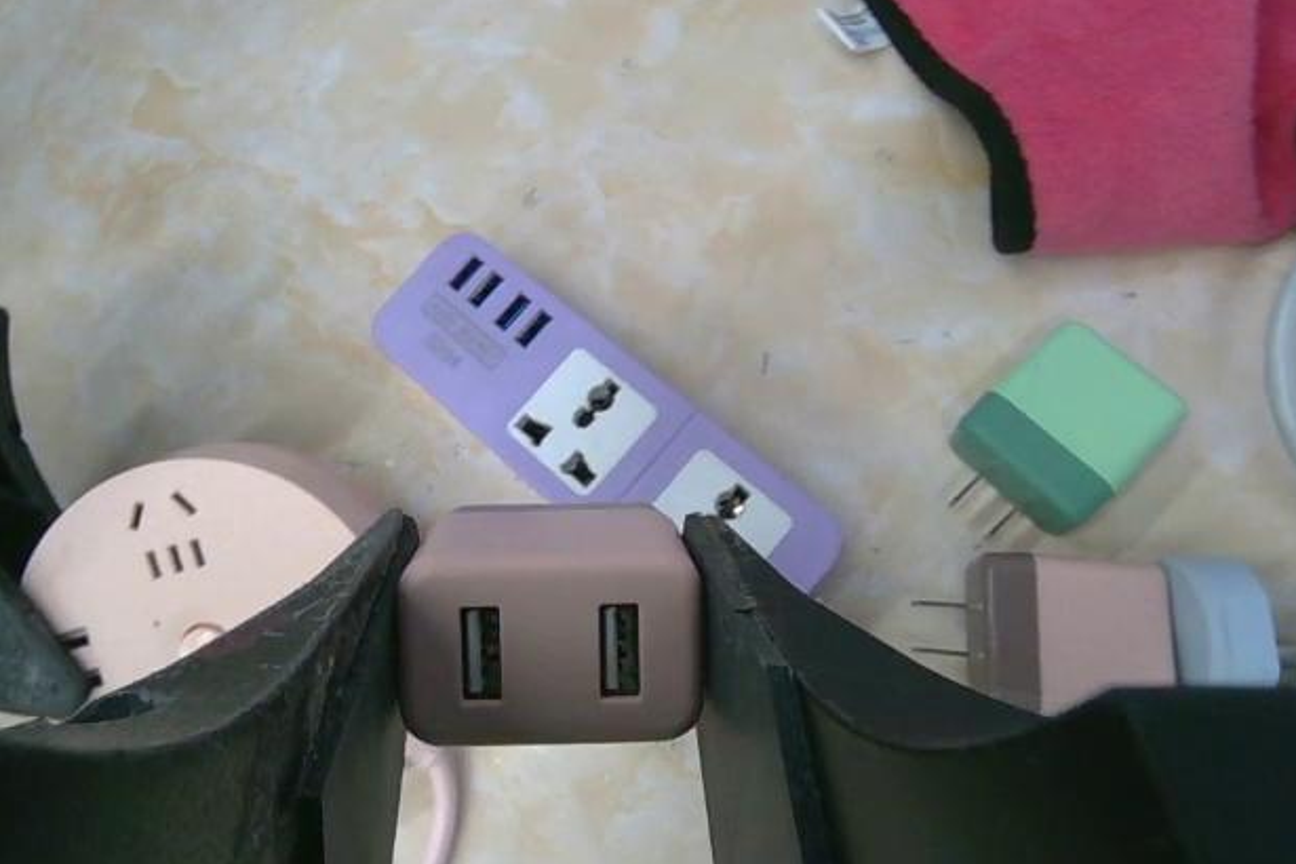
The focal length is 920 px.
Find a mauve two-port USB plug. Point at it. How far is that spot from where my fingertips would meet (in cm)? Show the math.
Where the fingertips would meet: at (564, 528), depth ≈ 14.9 cm
Mauve two-port USB plug: at (544, 629), depth ≈ 11.5 cm
Forward = object depth - fingertip depth = 11.5 - 14.9 = -3.4 cm
Right of the fingertips ≈ -0.2 cm
Down from the fingertips ≈ 0.8 cm
Total distance = sqrt(forward^2 + right^2 + down^2) = sqrt((-3.4)^2 + (-0.2)^2 + 0.8^2) = 3.5 cm
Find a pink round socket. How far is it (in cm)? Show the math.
Location: (190, 534)
Edges: (49, 622), (318, 469)
Apparent span = sqrt((318 - 49)^2 + (622 - 469)^2) = 309 px
Physical span ≈ 8.4 cm
Distance from the camera = focal length * physical span / apparent span = 920 * 8.4 / 309 = 25.0 cm
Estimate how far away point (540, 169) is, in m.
0.33
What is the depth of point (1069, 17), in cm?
27.7
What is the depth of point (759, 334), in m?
0.30
